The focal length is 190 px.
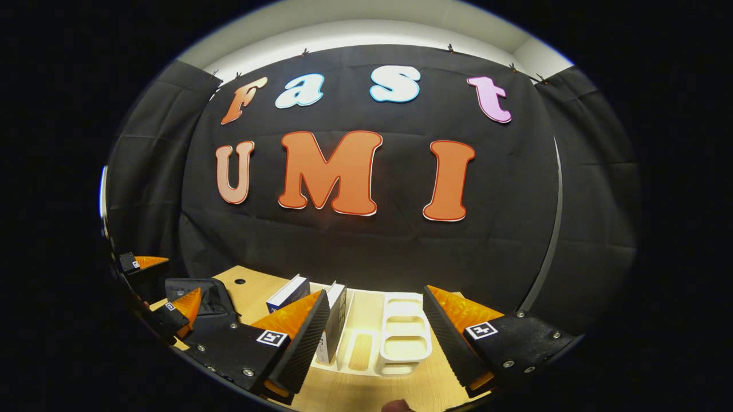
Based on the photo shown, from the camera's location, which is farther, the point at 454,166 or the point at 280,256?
the point at 280,256

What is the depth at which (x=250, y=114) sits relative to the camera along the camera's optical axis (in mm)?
579

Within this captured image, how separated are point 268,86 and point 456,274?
1.233 m

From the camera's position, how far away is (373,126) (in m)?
0.542

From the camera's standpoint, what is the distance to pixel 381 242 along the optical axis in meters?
0.617

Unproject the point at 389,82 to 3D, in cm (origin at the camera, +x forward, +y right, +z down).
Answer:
(51.3, 8.2, -53.7)

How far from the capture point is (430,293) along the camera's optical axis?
0.416ft

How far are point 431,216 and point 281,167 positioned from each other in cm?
56.0

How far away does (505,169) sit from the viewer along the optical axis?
1.695ft

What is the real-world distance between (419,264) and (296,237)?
0.472 metres

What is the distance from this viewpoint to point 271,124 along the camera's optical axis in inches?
22.61

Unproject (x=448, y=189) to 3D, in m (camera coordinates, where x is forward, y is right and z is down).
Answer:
(0.551, 0.263, -0.078)

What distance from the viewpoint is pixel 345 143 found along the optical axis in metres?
0.554

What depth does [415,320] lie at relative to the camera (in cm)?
32.2

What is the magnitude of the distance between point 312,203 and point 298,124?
0.337 m

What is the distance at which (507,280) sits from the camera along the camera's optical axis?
58.8 cm

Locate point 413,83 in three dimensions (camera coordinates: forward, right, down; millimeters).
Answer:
(503, 170, -533)

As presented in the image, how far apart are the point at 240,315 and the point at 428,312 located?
24.04 inches

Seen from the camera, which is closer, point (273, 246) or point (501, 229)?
point (501, 229)

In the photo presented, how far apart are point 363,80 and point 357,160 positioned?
37.4 cm
